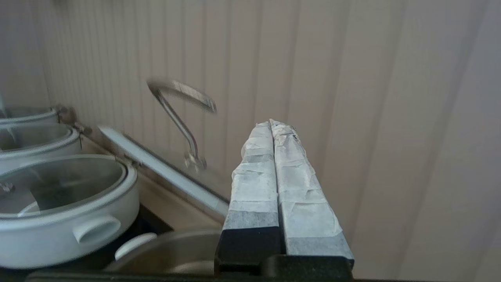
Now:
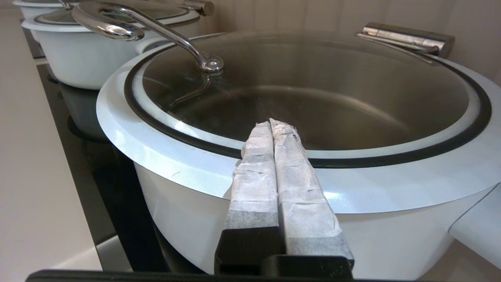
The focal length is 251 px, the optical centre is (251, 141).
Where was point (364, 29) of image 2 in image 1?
hidden
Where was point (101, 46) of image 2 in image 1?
[42, 236]
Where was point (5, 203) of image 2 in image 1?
out of view
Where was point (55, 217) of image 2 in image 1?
out of view
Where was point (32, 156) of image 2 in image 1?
out of view
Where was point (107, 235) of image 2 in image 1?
out of view
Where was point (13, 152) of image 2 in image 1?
out of view
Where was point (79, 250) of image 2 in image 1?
out of view
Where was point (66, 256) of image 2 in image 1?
out of view
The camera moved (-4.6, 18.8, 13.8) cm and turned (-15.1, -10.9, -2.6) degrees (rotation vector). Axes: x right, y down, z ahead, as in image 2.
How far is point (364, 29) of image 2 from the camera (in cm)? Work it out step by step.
In image 1: hidden, so can't triangulate
Depth by eye ≈ 36.1 cm
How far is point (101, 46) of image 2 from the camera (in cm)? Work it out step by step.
In image 1: (42, 236)
Lens distortion: small
Without the rotation = (42, 236) rotated by (15.1, 10.9, 2.6) degrees = (119, 152)
Shift in y = 152 − 46 = 106 px
Pixels from centre = 152 − 141 = 11 px
Depth = (focal length × move down − pixels from centre × move ahead) / shift = (251 × 18.8 − 11 × 13.8) / 106 = (4718.8 − 151.8) / 106 = 4567 / 106 = 43.1 cm
